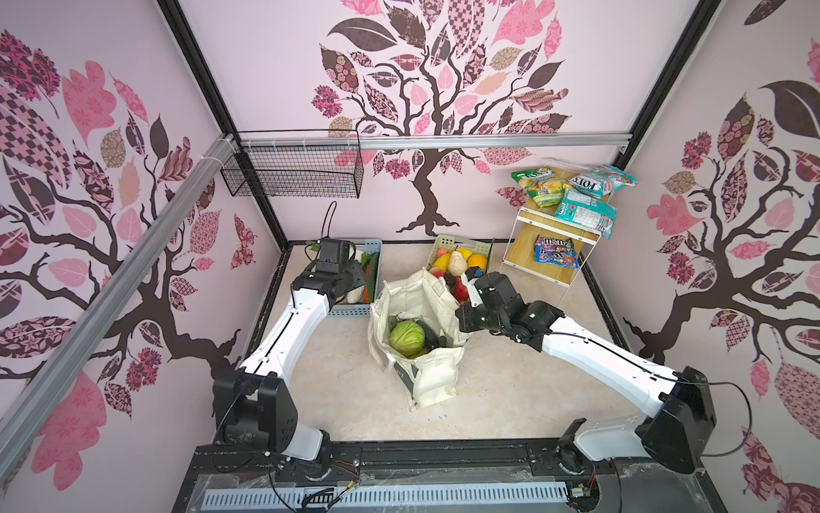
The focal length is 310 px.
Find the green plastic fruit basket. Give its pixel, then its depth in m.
(474, 245), 1.128 m
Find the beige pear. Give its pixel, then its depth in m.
(457, 264), 1.049 m
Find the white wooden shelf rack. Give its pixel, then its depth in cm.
(541, 242), 98.3 cm
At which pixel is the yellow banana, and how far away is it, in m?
(442, 263), 1.096 m
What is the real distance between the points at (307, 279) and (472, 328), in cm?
37.1
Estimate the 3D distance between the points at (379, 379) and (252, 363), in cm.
49.3
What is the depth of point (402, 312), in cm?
97.3
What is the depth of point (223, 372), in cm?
43.1
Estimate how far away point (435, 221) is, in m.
1.214
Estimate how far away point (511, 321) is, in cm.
59.5
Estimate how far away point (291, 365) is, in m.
0.484
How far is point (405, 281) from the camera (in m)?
0.817
